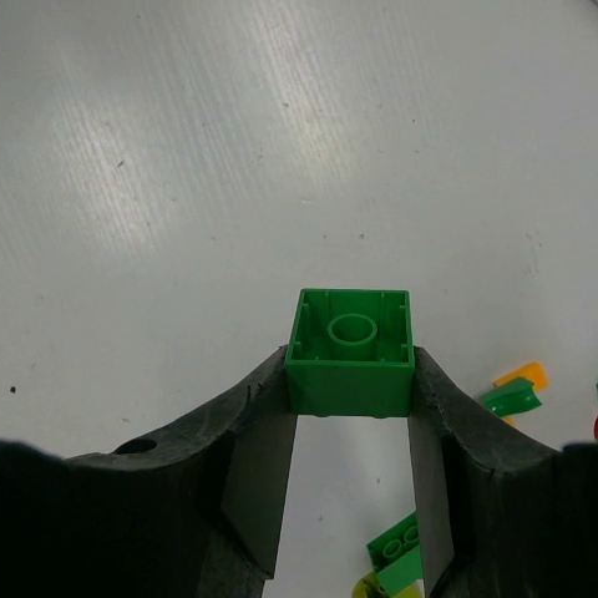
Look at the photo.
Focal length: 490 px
### Should the photographer's focus distance for the square green lego @ (350, 358) be set farther or nearer compared with that for the small green lego @ (394, 551)?
nearer

### Ranked by vertical place in the image, with rank 1 nearest the top edge, which of the square green lego @ (350, 358) or the small green lego @ (394, 551) has the lower-numbered rank?
the square green lego

